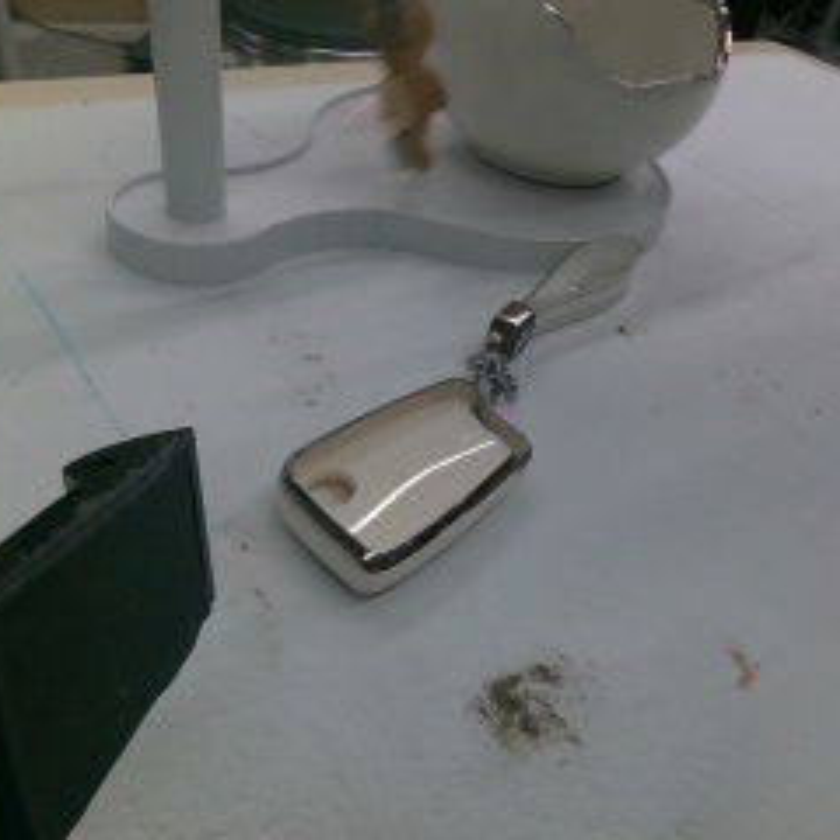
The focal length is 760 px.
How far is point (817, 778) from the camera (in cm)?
16.6
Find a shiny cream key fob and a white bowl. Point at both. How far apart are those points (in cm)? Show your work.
Shiny cream key fob: pixel (404, 477), depth ≈ 19.6 cm
White bowl: pixel (579, 78), depth ≈ 28.3 cm
Difference across the image ≈ 15.3 cm
Depth difference = 28.3 - 19.6 = 8.7 cm
Total distance = √(difference across the image² + depth difference²) = √(15.3² + 8.7²) = 17.6 cm
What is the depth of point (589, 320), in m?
0.288
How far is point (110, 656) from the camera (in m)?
0.069
